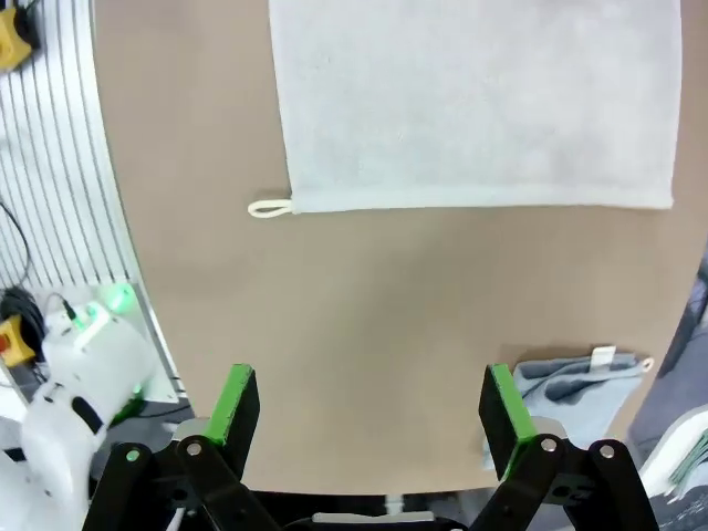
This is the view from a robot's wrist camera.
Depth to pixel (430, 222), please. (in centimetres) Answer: About 32.5 centimetres from the camera.
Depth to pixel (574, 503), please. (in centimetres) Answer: About 8.4 centimetres from the camera.
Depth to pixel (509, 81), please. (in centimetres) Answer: About 26.5 centimetres from the camera.
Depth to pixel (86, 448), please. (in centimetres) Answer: About 39.7 centimetres from the camera.
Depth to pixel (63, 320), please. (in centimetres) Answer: About 51.3 centimetres from the camera.
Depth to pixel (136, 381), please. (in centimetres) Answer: About 54.4 centimetres from the camera.
